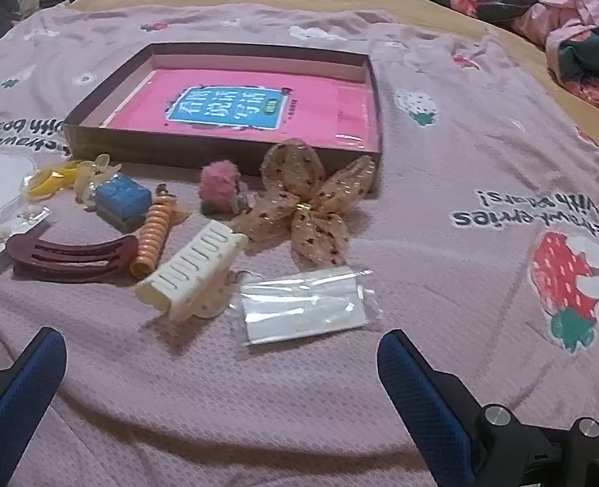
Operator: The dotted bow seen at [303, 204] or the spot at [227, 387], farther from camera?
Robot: the dotted bow seen at [303, 204]
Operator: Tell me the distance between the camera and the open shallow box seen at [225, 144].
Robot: 30.5 cm
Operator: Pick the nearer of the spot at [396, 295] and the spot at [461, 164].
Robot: the spot at [396, 295]
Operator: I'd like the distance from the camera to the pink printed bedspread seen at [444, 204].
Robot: 31.5 cm
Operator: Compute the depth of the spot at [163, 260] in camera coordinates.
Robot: 25.7 cm
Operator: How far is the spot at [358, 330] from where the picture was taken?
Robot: 22.6 cm
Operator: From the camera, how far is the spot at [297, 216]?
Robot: 27.4 cm
